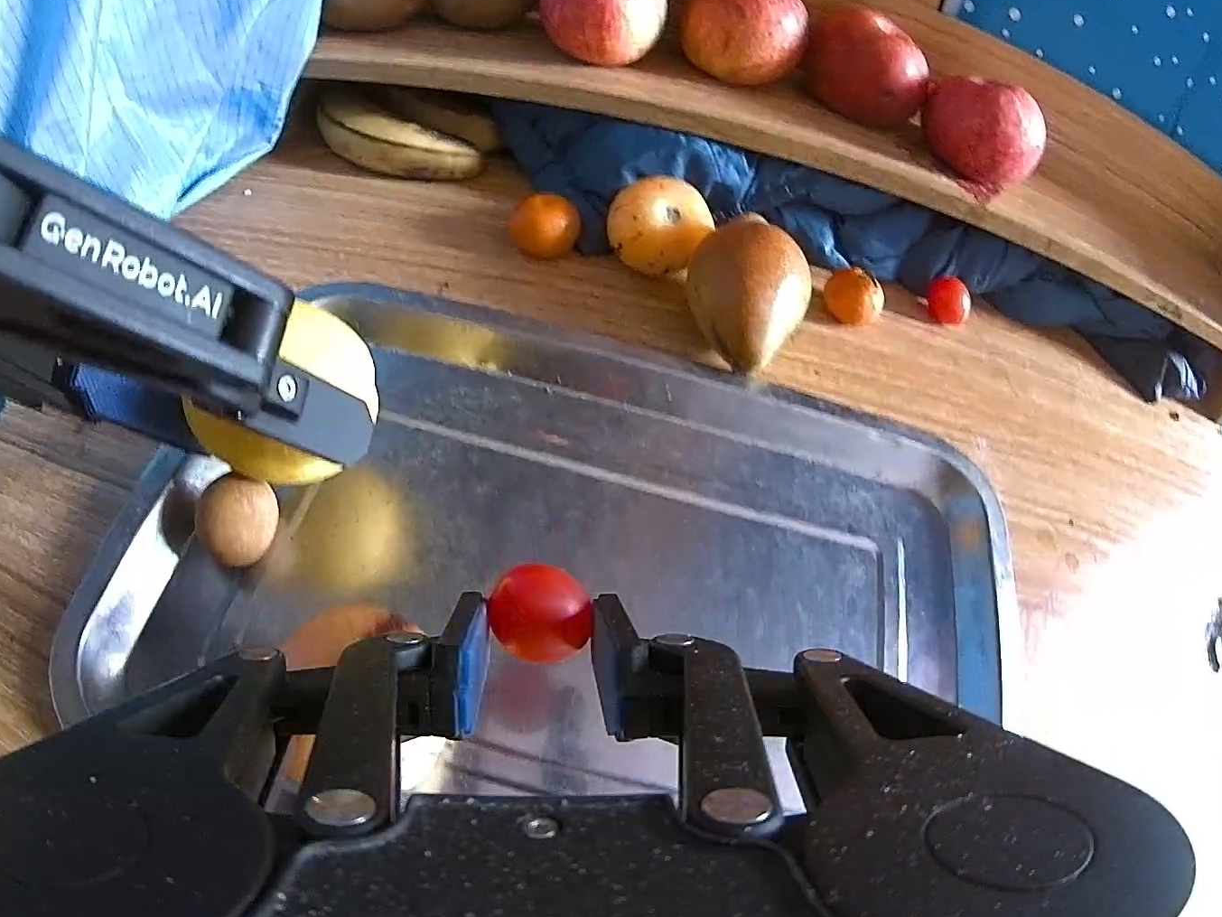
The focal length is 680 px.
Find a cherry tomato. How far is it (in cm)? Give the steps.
Pixel: (540, 611)
Edge pixels: (537, 564), (541, 664)
Apparent span = sqrt((541 - 537)**2 + (664 - 564)**2) = 100 px
Physical span ~ 2.1 cm
Distance = focal length * physical span / apparent span = 680 * 2.1 / 100 = 14.3 cm
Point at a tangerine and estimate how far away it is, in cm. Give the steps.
Pixel: (543, 224)
Edge pixels: (513, 210), (576, 242)
Apparent span = sqrt((576 - 513)**2 + (242 - 210)**2) = 71 px
Physical span ~ 3.2 cm
Distance = focal length * physical span / apparent span = 680 * 3.2 / 71 = 30.6 cm
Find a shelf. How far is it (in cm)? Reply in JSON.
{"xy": [621, 90], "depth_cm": 29.3}
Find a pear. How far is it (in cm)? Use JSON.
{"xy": [750, 296], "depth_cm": 24.2}
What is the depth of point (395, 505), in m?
0.22
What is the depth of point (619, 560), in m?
0.22
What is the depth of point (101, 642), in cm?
16.9
